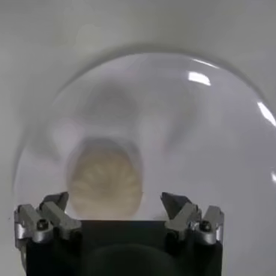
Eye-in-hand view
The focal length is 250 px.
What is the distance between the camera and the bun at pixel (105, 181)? About 10.3 in.
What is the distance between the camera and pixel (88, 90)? About 10.1 in.
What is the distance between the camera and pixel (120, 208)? About 10.4 in.
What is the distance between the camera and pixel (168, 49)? About 11.4 in.
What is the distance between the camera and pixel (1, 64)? About 9.9 in.
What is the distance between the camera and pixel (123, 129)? About 10.6 in.
